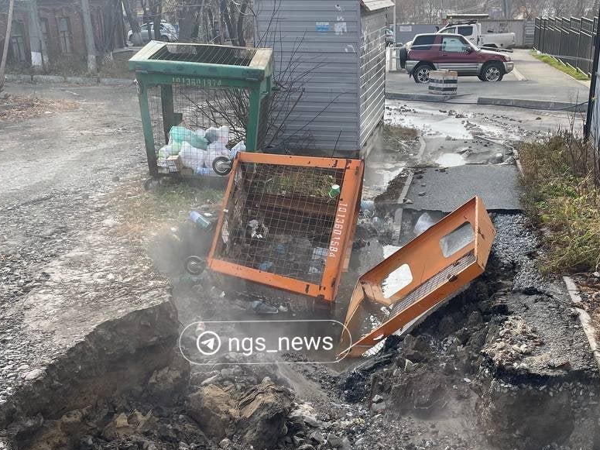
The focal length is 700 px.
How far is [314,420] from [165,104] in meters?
5.06

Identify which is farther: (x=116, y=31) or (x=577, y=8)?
(x=577, y=8)

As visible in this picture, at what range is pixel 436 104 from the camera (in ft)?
61.9

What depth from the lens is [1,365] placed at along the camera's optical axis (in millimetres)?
4454

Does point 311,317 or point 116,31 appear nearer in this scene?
point 311,317

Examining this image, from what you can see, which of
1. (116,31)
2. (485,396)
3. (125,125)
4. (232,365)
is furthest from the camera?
(116,31)

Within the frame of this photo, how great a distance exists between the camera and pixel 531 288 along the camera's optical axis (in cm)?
569

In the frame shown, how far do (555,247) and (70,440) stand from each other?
14.6ft

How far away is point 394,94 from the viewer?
791 inches

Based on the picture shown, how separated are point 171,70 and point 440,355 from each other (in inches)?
182

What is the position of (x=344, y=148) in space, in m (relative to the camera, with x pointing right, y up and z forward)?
(0.70, 1.19, 10.97)

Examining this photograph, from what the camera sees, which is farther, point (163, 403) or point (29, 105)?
point (29, 105)

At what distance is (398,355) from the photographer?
5500mm

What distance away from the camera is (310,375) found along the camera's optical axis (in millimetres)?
5765

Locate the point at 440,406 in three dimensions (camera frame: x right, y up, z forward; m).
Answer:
(1.00, -1.30, 4.90)

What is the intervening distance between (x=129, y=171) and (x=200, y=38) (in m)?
12.3

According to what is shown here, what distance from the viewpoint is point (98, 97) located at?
17.1m

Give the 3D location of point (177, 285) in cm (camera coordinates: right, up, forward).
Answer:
(-113, -56, 655)

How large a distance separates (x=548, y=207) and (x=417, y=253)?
215 cm

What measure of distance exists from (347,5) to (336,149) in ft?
6.93

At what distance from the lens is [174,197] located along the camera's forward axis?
27.1ft

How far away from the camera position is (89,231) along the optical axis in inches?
277

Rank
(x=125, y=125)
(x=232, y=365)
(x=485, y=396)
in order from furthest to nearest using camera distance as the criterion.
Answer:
(x=125, y=125) > (x=232, y=365) > (x=485, y=396)
